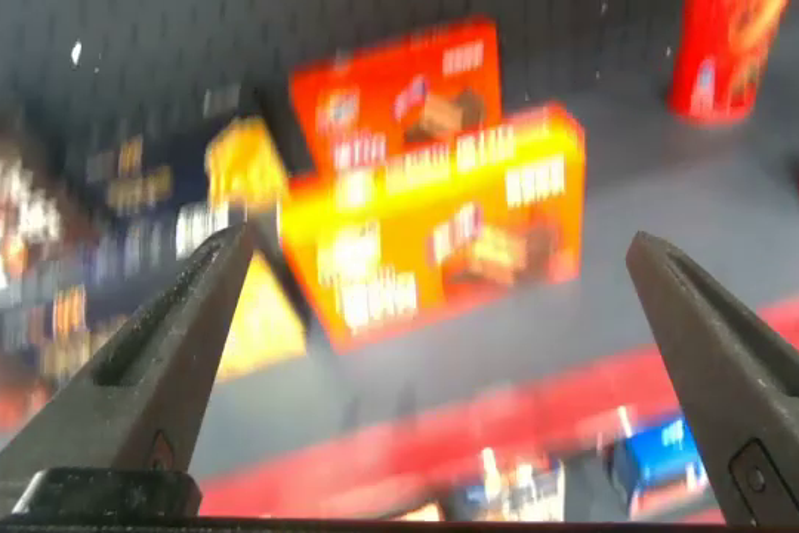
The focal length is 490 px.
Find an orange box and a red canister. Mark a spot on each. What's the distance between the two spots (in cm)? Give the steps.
Orange box: at (441, 227), depth ≈ 28.0 cm
Red canister: at (731, 27), depth ≈ 35.7 cm
Difference in the image plane ≈ 27.1 cm
Depth difference = 35.7 - 28.0 = 7.7 cm
Total distance = √(difference in the image plane² + depth difference²) = √(27.1² + 7.7²) = 28.2 cm
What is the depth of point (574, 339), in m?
0.29
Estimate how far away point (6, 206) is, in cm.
39.8
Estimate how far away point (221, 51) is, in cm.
40.4
